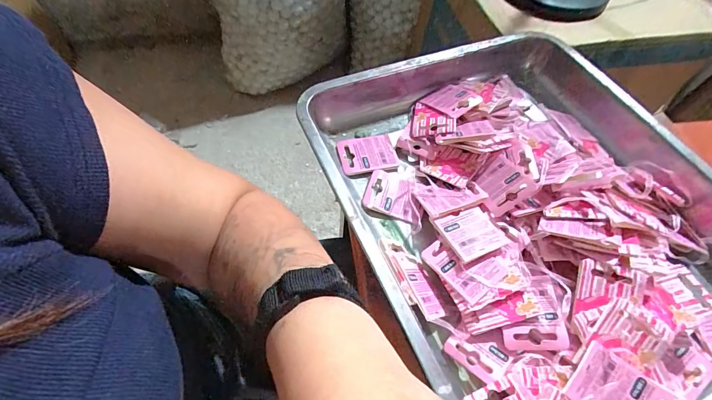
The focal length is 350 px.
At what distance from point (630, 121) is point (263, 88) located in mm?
1236

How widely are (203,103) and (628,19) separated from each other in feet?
5.039

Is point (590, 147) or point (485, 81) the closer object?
point (590, 147)

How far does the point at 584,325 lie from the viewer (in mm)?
266

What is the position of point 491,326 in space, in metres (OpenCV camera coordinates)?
(0.107, 0.099, 0.279)

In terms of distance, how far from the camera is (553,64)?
442mm

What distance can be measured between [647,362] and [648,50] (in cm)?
93.1

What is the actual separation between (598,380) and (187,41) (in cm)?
159.8

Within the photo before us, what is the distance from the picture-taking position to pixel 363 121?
1.291ft

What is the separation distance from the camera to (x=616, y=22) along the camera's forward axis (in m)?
0.954

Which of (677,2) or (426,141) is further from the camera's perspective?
(677,2)

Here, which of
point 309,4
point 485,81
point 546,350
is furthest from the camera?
point 309,4

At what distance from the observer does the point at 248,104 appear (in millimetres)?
1459

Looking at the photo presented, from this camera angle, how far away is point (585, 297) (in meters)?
0.275

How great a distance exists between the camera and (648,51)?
0.871 m

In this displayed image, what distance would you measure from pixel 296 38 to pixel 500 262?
1139 millimetres

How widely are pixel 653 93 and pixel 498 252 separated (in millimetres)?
1064

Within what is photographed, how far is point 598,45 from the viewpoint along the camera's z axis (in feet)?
2.807

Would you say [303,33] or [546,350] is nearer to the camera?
[546,350]

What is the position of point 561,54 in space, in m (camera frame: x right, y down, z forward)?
(0.250, -0.178, 0.432)

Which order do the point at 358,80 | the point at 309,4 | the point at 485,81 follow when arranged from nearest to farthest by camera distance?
the point at 358,80, the point at 485,81, the point at 309,4

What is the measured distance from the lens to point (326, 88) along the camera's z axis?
0.368m

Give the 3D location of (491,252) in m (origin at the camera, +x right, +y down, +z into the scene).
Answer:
(0.114, 0.044, 0.298)
